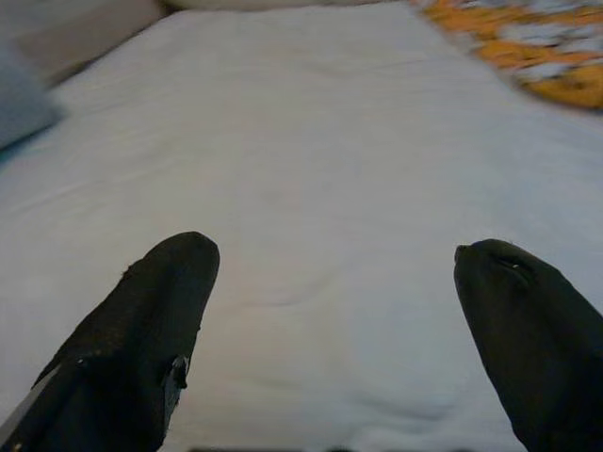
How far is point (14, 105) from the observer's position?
407 millimetres

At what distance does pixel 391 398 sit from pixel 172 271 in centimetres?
22.9

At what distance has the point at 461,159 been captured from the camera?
0.435 m

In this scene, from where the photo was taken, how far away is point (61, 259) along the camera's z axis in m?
0.333

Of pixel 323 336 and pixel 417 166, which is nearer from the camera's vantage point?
pixel 323 336

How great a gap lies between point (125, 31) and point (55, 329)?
73.3 cm

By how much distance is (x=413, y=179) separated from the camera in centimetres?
40.8

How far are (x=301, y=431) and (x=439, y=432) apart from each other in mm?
92

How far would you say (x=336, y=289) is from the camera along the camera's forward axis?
0.990ft

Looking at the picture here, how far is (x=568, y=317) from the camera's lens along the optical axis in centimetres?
6.5

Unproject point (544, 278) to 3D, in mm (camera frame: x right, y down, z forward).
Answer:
(47, 10, 75)

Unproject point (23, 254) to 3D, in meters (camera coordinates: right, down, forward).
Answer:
(-0.249, 0.023, 0.338)

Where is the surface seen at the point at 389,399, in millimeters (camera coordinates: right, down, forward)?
(58, 117, 261)

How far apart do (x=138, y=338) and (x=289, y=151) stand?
0.413 meters

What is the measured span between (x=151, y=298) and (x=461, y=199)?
0.365 meters

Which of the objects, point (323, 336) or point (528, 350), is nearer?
point (528, 350)

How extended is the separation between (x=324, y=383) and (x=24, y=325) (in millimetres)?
235

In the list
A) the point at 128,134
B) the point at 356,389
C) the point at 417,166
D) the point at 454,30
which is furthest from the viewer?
the point at 454,30

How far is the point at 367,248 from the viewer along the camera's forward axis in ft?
1.090

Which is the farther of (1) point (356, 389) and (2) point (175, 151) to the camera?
(2) point (175, 151)

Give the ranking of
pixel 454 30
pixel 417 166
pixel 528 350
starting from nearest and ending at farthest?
pixel 528 350
pixel 417 166
pixel 454 30

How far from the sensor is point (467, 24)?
83.0 centimetres

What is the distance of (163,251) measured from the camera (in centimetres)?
8.8
